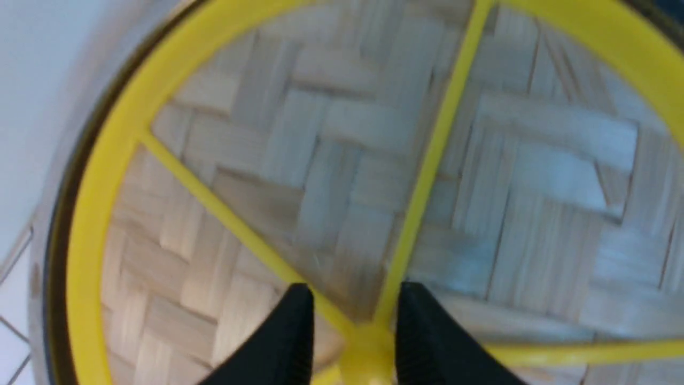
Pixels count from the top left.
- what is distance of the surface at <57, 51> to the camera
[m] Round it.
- 0.19 m
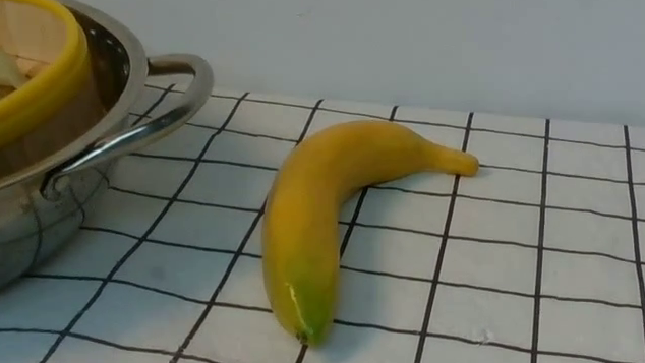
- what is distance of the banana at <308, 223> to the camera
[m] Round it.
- 0.42 m
